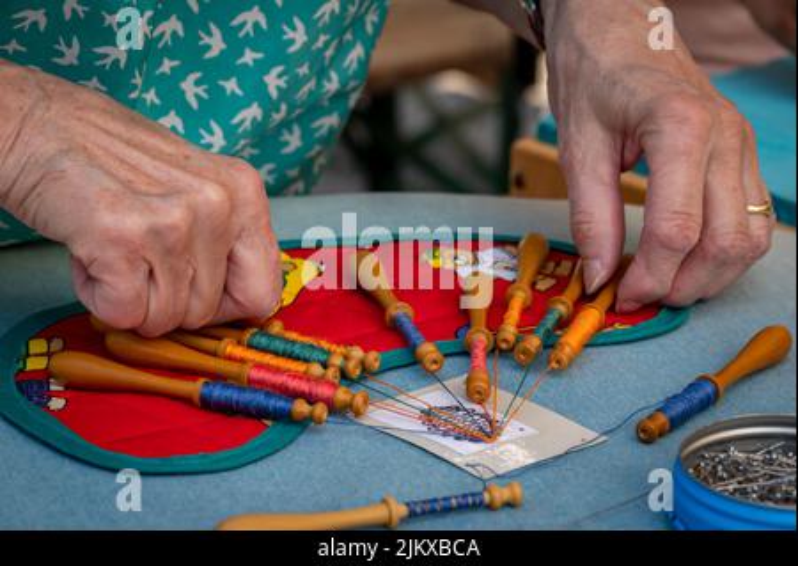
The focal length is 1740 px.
what depth is the colored thread wound on bobbin at (245, 401) at
~68.3 cm
Say which is physically larger, the colored thread wound on bobbin at (245, 401) or the orange bobbin at (169, 387).
The orange bobbin
How long would a straight line from the orange bobbin at (169, 387) to the colored thread wound on bobbin at (245, 401) be?
~3.5 cm
From end to end, how long is the wooden bobbin at (359, 515)?
~10.7 cm
How wide is the colored thread wound on bobbin at (245, 401), for grasping purposes?
~1.1 cm
Checking: how far is the orange bobbin at (169, 387) from my camera right now?
~69.6 cm
